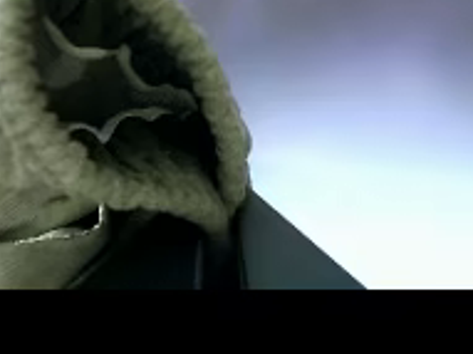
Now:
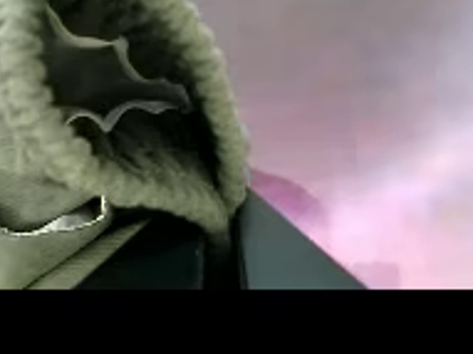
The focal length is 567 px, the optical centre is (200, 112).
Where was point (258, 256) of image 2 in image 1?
moved
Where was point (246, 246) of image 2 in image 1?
on the gripper
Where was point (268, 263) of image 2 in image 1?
moved
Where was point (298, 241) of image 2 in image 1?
on the gripper
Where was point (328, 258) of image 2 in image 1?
on the gripper
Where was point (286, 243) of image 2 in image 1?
on the gripper
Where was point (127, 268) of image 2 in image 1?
on the gripper
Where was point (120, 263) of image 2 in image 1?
on the gripper
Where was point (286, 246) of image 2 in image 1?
on the gripper
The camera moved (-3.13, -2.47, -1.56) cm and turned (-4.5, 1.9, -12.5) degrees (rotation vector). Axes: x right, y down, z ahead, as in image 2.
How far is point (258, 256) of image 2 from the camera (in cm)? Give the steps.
Same point in image 1: it moved, so can't triangulate
Estimated depth: about 11.4 cm
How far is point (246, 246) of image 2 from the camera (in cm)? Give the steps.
Same point in image 1: it moves with the camera, so can't triangulate
Estimated depth: about 11.7 cm
